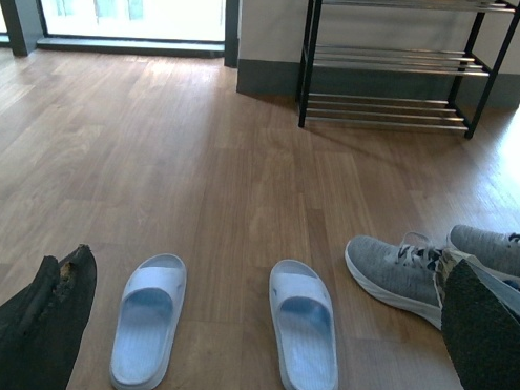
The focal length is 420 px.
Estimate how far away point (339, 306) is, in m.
0.690
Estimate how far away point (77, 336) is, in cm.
9.0
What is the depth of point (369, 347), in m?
0.630
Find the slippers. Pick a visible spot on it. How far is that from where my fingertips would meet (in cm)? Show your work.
Where the fingertips would meet: pixel (260, 260), depth ≈ 10.2 cm
Slippers: pixel (148, 317), depth ≈ 64.6 cm
Ahead = object depth - fingertip depth = 64.6 - 10.2 = 54.4 cm
Right of the fingertips ≈ -12.5 cm
Down from the fingertips ≈ 20.4 cm
Distance = √(ahead² + right² + down²) = √(54.4² + (-12.5)² + 20.4²) = 59.4 cm
